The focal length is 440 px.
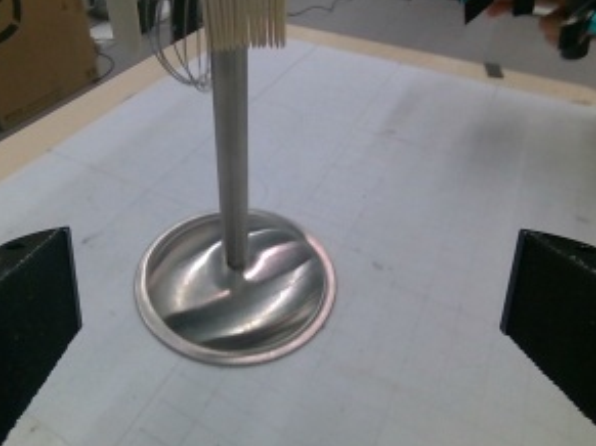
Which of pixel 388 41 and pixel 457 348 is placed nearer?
pixel 457 348

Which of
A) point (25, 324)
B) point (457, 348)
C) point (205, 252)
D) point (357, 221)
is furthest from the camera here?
point (357, 221)

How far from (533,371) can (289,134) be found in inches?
12.04

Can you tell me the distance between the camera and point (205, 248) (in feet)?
1.112

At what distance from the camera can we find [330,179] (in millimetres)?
427

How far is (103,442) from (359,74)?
20.36 inches

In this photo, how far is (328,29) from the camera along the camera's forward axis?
2.327 meters

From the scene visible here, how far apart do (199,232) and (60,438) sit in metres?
0.173

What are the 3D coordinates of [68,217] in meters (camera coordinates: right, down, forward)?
(-0.195, -0.004, 0.357)

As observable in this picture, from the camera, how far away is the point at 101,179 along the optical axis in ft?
1.307

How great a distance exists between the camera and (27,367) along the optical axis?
7.1cm

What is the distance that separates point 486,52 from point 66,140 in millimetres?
2228

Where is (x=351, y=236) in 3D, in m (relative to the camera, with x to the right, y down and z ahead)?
(0.043, 0.011, 0.374)

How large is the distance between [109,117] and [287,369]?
356mm

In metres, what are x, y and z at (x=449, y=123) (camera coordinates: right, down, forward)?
(0.168, -0.112, 0.520)

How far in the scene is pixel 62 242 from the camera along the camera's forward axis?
0.086 meters

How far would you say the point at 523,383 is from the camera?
0.291m

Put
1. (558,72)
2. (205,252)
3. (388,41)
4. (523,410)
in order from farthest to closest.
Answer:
1. (388,41)
2. (558,72)
3. (205,252)
4. (523,410)

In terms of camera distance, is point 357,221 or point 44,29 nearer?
point 357,221

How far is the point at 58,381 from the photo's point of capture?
0.254m

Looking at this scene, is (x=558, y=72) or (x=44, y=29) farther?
(x=558, y=72)

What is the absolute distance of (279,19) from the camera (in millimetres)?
201
